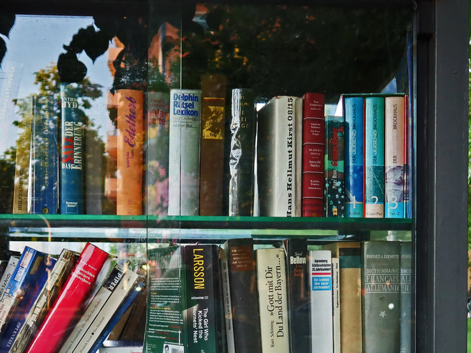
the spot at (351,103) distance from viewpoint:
1055mm
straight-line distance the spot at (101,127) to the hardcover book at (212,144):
158mm
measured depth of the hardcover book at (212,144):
1046mm
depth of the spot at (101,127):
1050mm
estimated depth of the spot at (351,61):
1061mm
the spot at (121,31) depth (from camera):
1032mm
